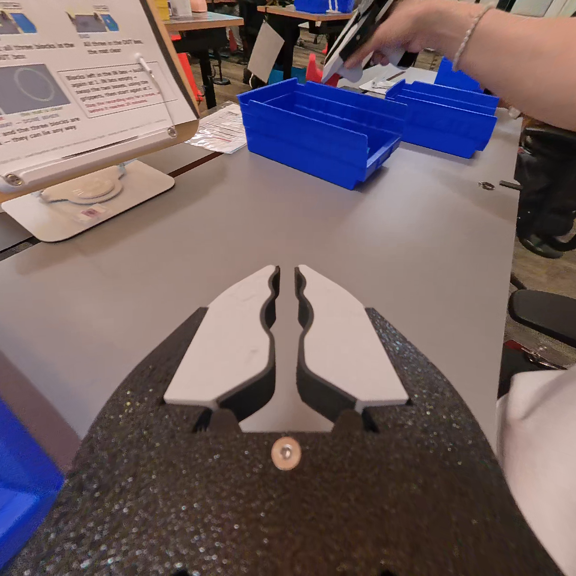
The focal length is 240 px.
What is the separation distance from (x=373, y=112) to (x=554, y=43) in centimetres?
30.0

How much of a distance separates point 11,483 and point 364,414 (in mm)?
199

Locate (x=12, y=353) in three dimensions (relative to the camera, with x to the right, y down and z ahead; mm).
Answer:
(-280, 66, 245)

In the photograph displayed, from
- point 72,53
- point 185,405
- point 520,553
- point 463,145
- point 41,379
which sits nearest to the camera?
point 520,553

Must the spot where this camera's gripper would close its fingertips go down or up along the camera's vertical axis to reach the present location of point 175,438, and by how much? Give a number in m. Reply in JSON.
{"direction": "down", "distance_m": 0.045}

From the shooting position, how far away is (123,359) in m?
0.248

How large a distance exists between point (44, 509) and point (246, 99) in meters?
0.628

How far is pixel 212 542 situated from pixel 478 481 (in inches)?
2.01

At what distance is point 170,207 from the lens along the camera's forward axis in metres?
0.411

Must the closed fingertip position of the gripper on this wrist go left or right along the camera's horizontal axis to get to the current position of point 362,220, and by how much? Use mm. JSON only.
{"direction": "right", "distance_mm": 130}

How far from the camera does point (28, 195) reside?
1.309 ft

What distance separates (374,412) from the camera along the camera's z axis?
0.199 ft

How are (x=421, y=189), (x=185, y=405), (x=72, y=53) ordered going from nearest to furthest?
(x=185, y=405)
(x=72, y=53)
(x=421, y=189)

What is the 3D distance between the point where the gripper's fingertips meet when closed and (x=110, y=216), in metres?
0.380

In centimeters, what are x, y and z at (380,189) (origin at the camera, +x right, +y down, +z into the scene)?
(18.6, -19.7, 48.4)

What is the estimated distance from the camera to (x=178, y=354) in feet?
0.246

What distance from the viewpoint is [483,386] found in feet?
0.820

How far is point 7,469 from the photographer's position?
0.138 meters

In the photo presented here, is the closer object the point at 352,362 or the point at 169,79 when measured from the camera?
the point at 352,362

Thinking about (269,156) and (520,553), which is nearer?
(520,553)

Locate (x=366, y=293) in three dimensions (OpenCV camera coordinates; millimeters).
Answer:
(103, 7, 319)

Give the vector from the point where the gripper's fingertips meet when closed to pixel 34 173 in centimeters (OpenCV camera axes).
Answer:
(-26.9, -11.1, 11.3)

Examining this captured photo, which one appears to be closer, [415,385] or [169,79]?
[415,385]

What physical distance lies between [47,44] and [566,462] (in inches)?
25.21

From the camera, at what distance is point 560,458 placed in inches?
8.01

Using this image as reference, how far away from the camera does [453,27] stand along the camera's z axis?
33.0cm

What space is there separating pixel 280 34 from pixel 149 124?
11.679ft
